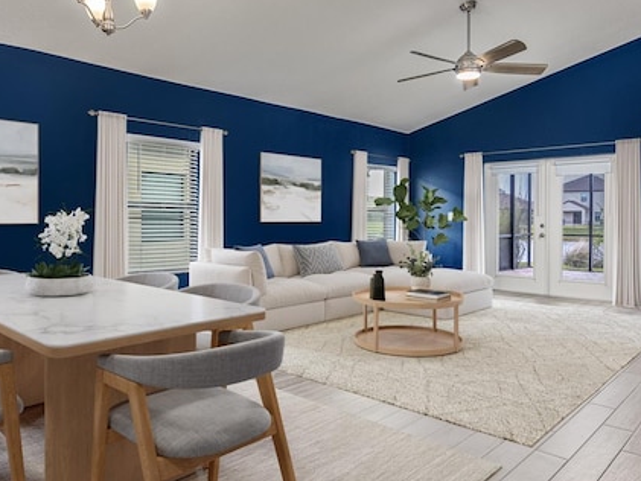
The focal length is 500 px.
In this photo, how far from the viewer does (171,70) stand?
5158mm

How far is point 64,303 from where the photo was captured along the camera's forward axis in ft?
6.96

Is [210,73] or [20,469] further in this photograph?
[210,73]

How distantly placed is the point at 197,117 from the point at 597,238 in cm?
568

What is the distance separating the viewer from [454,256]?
8.31 meters

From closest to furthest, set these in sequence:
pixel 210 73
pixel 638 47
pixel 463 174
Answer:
pixel 210 73, pixel 638 47, pixel 463 174

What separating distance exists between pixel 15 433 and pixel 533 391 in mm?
2998

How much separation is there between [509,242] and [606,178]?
5.46 ft

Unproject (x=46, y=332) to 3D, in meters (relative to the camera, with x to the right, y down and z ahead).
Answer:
(-0.87, 0.29, 1.59)

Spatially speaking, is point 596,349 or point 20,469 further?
point 596,349

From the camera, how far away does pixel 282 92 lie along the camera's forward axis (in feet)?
20.3

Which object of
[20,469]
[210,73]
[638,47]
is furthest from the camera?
[638,47]

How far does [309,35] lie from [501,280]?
5.00 m

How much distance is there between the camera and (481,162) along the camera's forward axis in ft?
25.9

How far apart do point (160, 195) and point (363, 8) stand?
2.88 m

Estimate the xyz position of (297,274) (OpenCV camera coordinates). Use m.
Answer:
(-0.28, 0.41, 6.11)

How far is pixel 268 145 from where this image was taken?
254 inches

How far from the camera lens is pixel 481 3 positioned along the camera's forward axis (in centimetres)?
485

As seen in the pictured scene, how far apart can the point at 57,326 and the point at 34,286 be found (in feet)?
2.46

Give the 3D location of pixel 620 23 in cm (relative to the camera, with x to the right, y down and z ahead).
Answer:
(352, -256, 582)

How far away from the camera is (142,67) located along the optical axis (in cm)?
500

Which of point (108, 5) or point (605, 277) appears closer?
point (108, 5)

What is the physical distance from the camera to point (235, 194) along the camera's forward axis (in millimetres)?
6085
